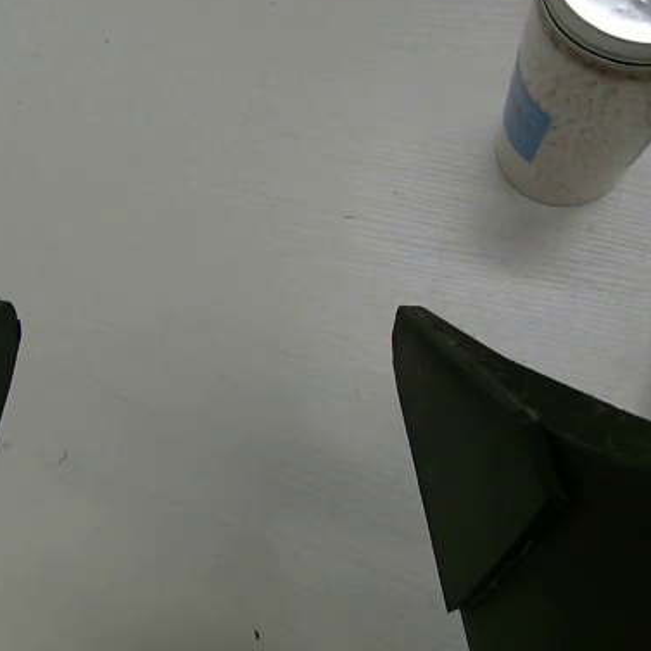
Compute the distance along the gripper's forward axis from the finger tips to the twin shaker at pixel <632, 38>. [mm] No need to be exact. Number only.

76

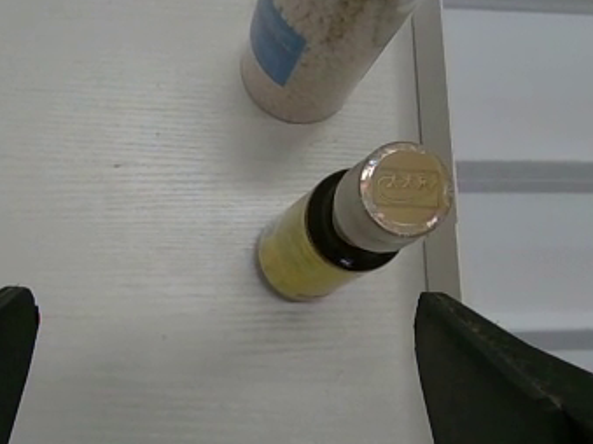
Compute the distance along the gripper's forward axis from the finger tips to the slim yellow bottle at pixel <364, 222>. [mm] No need to be exact. Number only.

42

